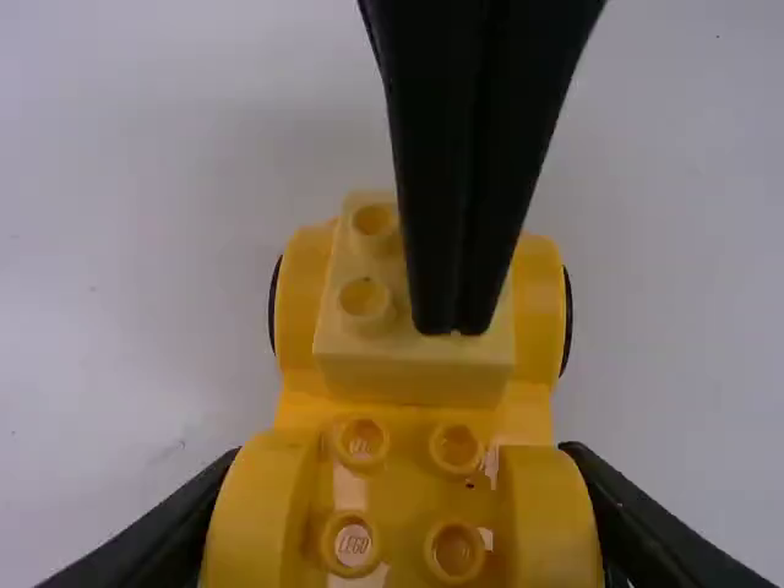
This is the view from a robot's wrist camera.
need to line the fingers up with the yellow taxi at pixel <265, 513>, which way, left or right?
left
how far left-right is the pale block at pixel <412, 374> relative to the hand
1 millimetre to the right
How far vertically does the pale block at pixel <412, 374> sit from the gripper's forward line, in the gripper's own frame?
26 millimetres up
